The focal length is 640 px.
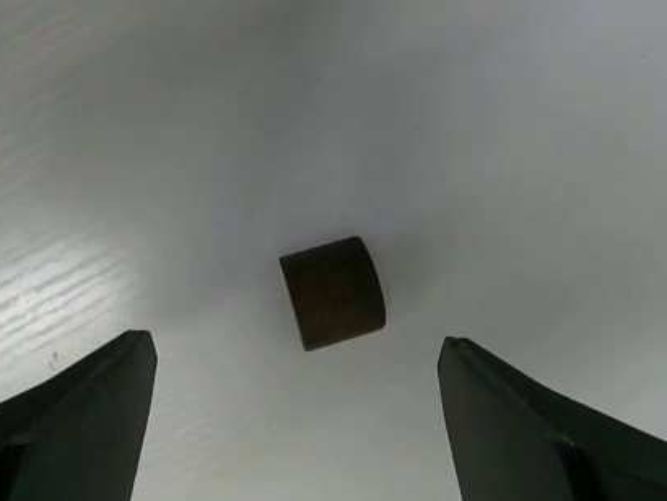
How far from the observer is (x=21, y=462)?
8.3cm

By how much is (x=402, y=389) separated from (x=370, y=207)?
71 millimetres

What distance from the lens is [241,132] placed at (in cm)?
21.1

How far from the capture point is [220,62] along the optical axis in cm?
20.5

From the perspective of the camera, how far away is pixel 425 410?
0.802ft

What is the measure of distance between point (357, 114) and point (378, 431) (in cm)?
11.8

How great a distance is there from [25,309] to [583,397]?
21.1 cm

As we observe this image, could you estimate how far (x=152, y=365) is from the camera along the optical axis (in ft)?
0.680

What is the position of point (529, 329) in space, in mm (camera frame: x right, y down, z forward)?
(74, 30, 245)

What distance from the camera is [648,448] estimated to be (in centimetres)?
8.7

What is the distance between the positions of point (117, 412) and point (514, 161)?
162 millimetres

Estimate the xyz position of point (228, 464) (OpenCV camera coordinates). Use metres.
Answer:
(-0.039, 0.080, 0.234)

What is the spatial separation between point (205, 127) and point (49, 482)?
0.451 feet

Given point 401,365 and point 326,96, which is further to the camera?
point 401,365

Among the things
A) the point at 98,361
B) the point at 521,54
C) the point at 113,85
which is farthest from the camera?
the point at 521,54

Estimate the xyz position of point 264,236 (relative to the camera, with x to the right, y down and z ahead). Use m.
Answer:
(-0.024, -0.005, 0.219)

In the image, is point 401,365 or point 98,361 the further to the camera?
point 401,365

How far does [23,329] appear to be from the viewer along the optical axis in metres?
0.210

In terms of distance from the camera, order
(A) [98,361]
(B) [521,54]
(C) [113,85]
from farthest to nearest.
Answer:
(B) [521,54]
(C) [113,85]
(A) [98,361]

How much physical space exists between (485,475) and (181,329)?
130 mm

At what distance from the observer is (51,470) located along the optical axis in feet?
0.304

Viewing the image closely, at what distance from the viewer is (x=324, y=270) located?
21.6cm

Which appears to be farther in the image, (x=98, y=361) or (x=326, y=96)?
(x=326, y=96)
